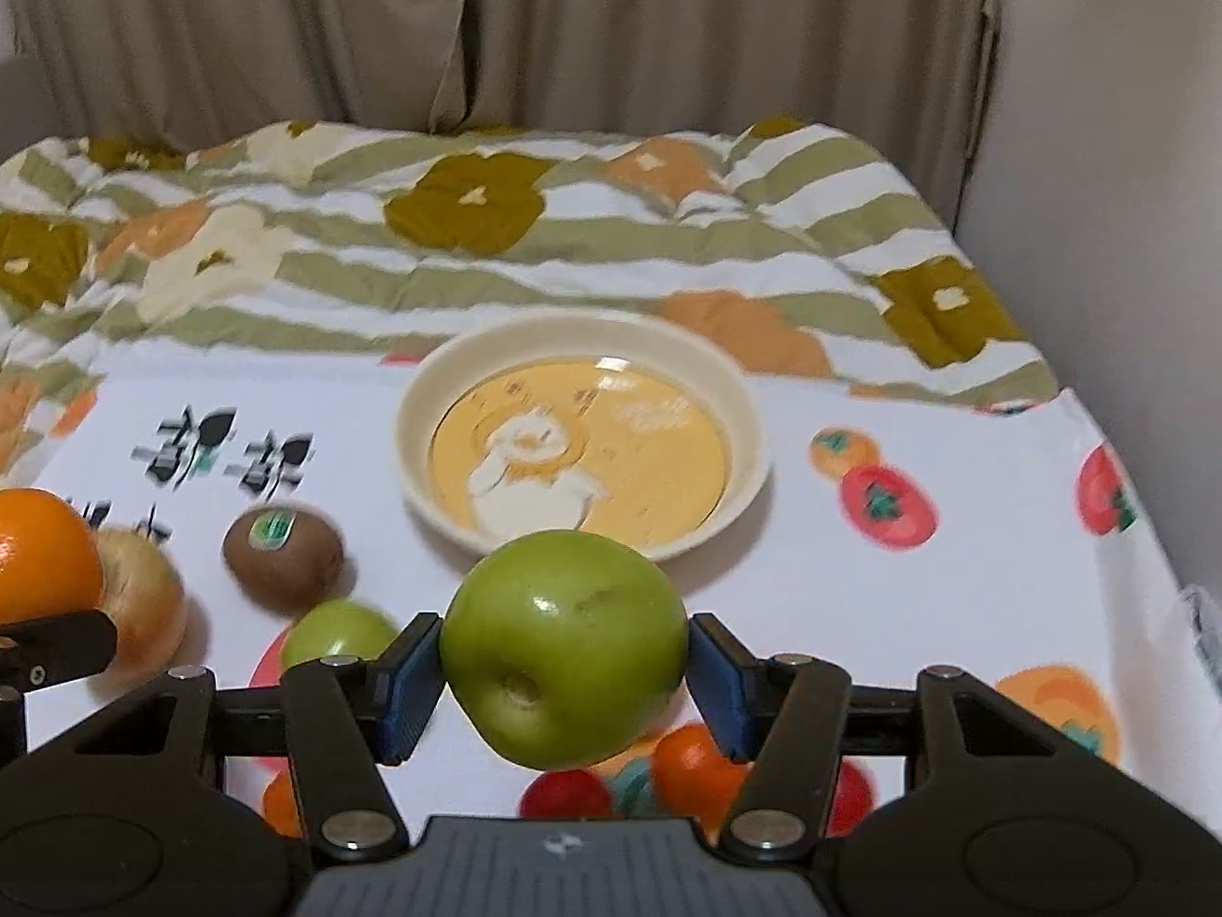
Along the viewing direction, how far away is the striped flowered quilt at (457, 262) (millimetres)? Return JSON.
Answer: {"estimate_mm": 898}
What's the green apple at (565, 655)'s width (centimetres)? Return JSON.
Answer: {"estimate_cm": 4.7}
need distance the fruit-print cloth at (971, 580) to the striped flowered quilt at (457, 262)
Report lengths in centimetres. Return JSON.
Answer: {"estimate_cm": 75.4}
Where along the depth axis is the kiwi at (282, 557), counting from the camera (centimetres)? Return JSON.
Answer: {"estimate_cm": 29.7}
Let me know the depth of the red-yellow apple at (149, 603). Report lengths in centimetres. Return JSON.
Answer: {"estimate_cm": 26.1}
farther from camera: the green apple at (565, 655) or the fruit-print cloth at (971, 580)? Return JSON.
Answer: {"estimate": "fruit-print cloth"}
